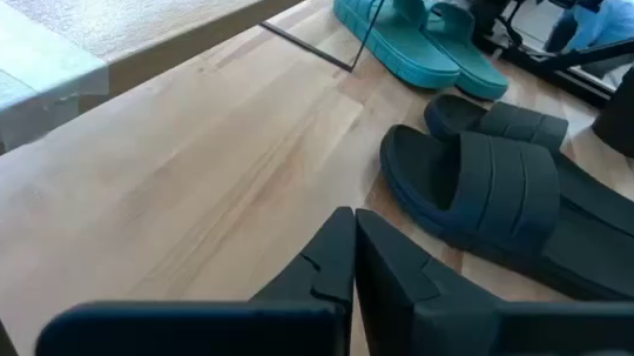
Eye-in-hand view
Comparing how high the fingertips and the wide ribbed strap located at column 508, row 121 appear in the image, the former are lower.
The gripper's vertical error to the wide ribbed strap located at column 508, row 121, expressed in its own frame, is 3.6 centimetres down.
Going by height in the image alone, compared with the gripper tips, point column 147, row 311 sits lower.
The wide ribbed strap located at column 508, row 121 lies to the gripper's right.
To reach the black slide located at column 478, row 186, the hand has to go right.
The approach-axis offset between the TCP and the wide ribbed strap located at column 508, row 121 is 27.4 centimetres.
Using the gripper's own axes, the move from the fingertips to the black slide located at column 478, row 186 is 10.1 centimetres right, 5.6 centimetres down and 15.9 centimetres forward.
